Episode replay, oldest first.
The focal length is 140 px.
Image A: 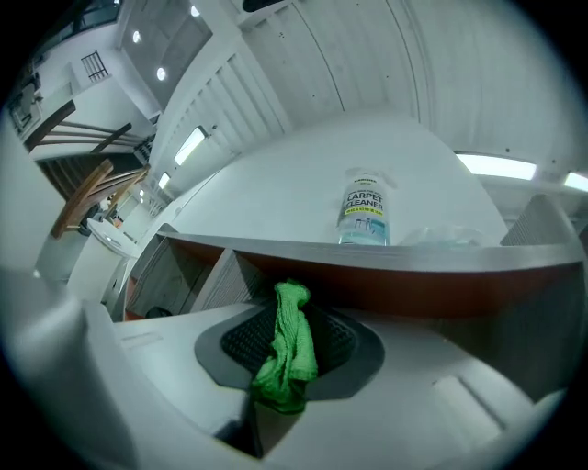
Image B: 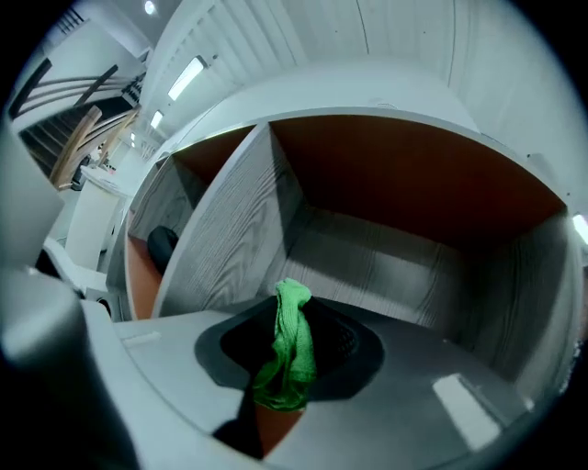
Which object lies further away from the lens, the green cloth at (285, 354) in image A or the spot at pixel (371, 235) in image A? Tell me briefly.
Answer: The spot at pixel (371, 235) in image A is farther.
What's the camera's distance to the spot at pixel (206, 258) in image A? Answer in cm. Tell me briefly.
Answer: Roughly 23.2 cm from the viewpoint.
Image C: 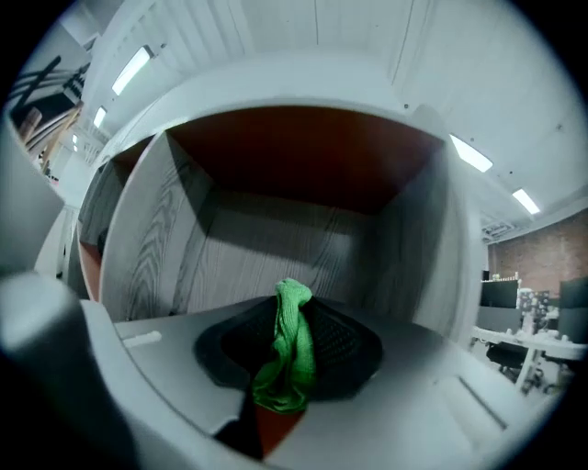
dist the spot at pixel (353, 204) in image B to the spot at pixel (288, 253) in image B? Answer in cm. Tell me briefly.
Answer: Approximately 10.4 cm.
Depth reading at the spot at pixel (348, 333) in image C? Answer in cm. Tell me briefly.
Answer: That's 5.7 cm.
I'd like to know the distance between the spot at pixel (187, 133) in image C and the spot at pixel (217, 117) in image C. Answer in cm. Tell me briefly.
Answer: 4.9 cm or so.
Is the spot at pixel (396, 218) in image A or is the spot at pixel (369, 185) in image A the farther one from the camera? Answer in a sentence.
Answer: The spot at pixel (396, 218) in image A is the more distant one.
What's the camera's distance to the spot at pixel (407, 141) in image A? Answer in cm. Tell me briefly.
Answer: Maybe 31.4 cm.
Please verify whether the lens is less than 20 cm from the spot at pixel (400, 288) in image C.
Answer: yes
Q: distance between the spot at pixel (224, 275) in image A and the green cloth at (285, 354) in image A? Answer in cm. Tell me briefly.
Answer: My estimate is 7.2 cm.
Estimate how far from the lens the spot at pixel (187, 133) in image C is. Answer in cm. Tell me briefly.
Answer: Maybe 10.1 cm.
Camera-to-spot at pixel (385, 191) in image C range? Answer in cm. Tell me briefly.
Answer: It's 12.4 cm away.
